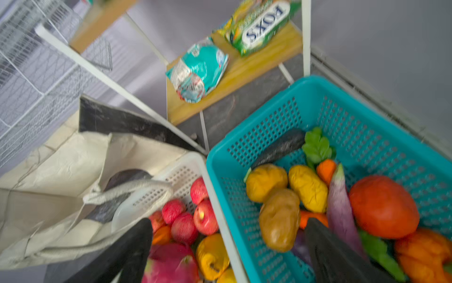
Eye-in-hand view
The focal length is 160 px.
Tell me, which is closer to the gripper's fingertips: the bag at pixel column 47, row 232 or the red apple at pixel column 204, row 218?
the red apple
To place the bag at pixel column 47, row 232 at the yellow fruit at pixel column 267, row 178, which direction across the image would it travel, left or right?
right
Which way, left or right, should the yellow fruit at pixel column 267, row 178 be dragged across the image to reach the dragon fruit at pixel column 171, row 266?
left
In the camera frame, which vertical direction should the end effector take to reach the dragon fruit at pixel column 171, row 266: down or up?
down
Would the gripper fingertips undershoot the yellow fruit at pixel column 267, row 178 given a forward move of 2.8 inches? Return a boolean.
true
